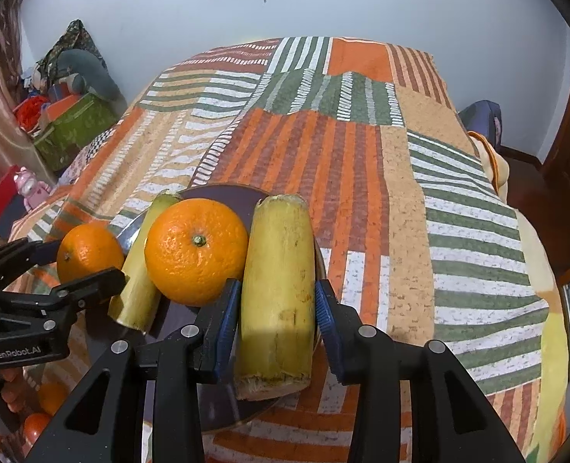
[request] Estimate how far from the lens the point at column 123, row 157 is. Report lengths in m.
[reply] 0.259 m.
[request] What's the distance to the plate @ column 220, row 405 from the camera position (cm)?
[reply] 10.3 cm.
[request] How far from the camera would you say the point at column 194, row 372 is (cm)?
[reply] 6.3 cm.
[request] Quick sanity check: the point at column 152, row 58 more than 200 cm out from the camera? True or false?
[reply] False.
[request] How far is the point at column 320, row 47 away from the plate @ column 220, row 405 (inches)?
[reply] 20.5 in.
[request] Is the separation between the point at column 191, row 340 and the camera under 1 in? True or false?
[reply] False.
